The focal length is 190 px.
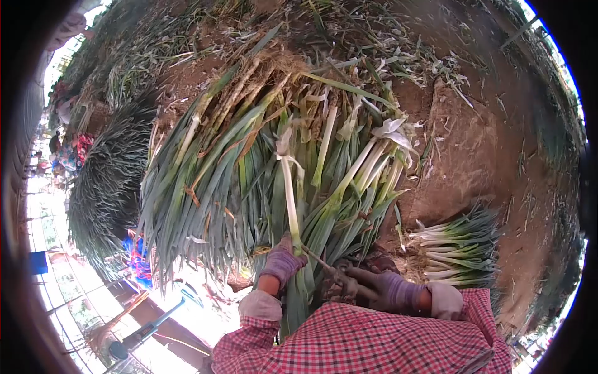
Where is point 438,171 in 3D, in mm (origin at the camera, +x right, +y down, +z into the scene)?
(1040, -157, 1174)

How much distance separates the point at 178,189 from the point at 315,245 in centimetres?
49.1

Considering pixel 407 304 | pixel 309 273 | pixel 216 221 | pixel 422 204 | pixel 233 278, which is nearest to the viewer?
pixel 407 304

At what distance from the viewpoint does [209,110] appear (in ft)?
1.846

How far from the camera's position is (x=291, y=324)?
33.4 centimetres

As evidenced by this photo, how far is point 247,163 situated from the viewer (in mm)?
647

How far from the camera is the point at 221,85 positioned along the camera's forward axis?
0.521 m

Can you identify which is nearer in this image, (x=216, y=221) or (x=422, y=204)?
(x=216, y=221)

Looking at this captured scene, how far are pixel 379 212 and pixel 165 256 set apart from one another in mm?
888

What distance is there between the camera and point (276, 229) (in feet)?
2.041

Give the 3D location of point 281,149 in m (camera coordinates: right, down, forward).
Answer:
(-0.064, -0.137, 0.601)

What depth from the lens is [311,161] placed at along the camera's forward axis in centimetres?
66.4

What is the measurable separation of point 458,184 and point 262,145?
150.2 cm

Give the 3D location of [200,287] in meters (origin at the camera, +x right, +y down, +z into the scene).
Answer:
(-0.860, 0.815, 1.312)

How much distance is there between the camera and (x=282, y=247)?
40.4 cm

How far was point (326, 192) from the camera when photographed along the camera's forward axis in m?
0.651

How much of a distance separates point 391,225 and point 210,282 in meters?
1.472

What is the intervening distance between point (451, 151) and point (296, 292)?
1549 millimetres

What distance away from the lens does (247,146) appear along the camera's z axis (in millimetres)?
608

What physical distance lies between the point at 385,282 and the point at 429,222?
3.703 feet

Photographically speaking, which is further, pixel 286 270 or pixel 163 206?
pixel 163 206

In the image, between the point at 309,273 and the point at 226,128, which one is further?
the point at 226,128

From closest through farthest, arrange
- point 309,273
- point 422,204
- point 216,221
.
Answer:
point 309,273 → point 216,221 → point 422,204
